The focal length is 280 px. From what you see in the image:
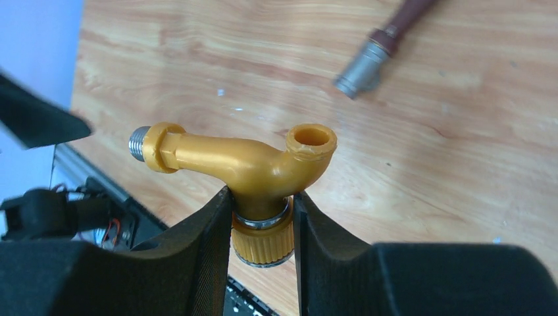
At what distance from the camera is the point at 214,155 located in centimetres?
13.1

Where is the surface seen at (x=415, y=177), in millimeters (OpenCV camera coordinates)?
(122, 19, 248)

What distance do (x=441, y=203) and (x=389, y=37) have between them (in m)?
0.145

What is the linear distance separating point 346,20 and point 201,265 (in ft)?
0.908

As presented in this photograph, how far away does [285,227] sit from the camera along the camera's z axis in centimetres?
14.0

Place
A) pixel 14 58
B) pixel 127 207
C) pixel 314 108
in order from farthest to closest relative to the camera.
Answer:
pixel 14 58 > pixel 127 207 > pixel 314 108

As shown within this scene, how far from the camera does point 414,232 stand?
24.8 cm

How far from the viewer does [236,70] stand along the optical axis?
1.195ft

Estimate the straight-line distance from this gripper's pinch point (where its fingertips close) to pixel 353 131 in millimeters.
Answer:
159

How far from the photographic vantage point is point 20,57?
1.964 feet

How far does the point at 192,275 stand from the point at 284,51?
0.294m

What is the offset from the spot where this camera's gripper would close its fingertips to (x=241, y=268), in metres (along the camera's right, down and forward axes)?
(-0.039, 0.124, 0.214)

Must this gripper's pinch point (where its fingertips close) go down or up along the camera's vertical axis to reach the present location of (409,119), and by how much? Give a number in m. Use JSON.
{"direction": "up", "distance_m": 0.052}

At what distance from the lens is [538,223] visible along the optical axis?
7.95 inches

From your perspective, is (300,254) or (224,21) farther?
(224,21)

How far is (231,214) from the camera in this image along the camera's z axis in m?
0.131

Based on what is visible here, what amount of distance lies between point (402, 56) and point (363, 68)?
0.141 feet

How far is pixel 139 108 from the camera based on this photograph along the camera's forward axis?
0.496m

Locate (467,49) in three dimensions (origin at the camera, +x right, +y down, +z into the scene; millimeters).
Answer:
(153, -86, 225)

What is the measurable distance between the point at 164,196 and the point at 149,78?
0.655 feet

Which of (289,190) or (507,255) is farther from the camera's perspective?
(289,190)

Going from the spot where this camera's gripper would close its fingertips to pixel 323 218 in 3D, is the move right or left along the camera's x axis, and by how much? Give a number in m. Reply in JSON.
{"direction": "right", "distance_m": 0.022}

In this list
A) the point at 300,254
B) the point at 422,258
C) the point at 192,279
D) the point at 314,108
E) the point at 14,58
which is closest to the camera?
the point at 422,258

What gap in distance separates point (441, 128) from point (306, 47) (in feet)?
0.524

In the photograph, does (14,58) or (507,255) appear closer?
(507,255)

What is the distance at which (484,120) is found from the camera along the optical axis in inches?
8.62

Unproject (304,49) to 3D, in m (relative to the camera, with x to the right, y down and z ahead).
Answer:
(0.030, -0.117, 0.308)
